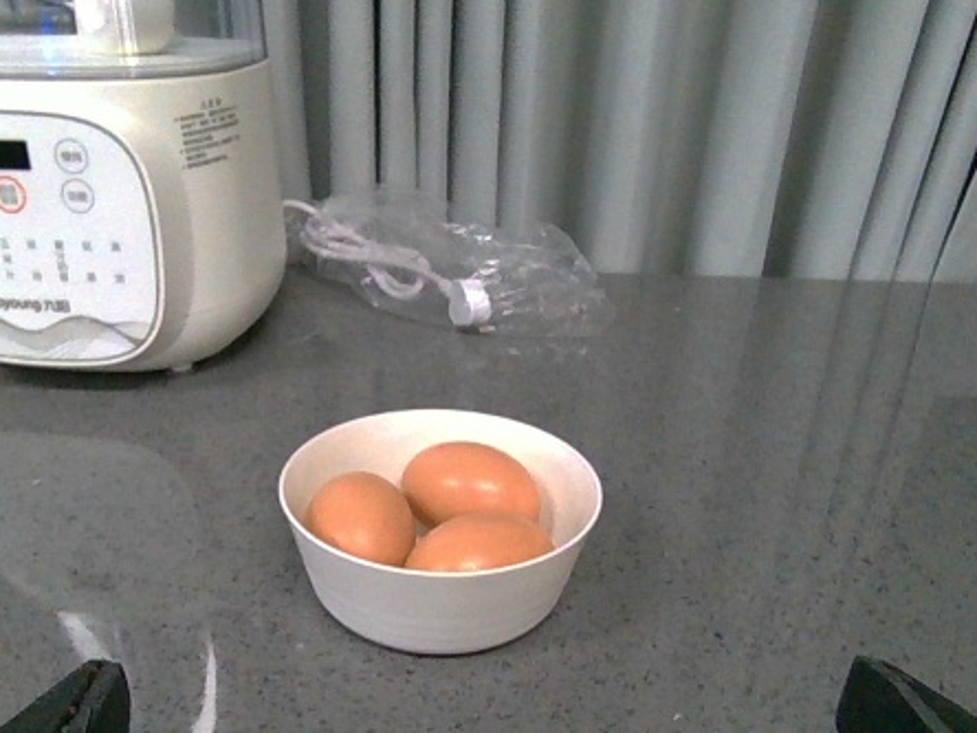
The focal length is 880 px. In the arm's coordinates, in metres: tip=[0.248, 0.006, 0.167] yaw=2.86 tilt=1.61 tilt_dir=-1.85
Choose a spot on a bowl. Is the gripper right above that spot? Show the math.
Bowl: at (438, 613)
Where the gripper would land: below the image
Offset right in the image ≈ 0.003 m
Offset up in the image ≈ 0.159 m
Image right, in the arm's axes = (cos(yaw), sin(yaw)) = (cos(2.86), sin(2.86)) = (-0.961, 0.278)
Image up, in the arm's axes = (-sin(yaw), cos(yaw)) = (-0.278, -0.961)
Move = offset right × image right + offset up × image up = 0.003 × (-0.961, 0.278) + 0.159 × (-0.278, -0.961) = (-0.047, -0.152) m
Target = tip + move = (0.248, 0.006) + (-0.047, -0.152) = (0.201, -0.146) m
Length of the move = √((-0.047)² + (-0.152)²) = 0.159 m
Lined up (within 0.02 m)? 0.159 ≥ 0.02, so no
